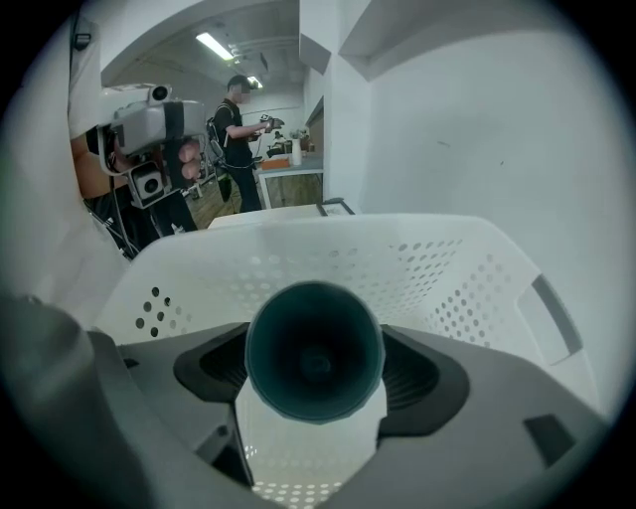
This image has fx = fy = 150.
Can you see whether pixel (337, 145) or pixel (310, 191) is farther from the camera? Pixel (310, 191)
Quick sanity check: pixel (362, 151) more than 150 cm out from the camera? Nope
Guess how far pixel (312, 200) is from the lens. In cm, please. 243.1 cm
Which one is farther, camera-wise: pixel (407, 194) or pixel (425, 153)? Pixel (407, 194)
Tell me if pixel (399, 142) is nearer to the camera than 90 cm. Yep
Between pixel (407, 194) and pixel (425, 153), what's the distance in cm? 15.7 cm
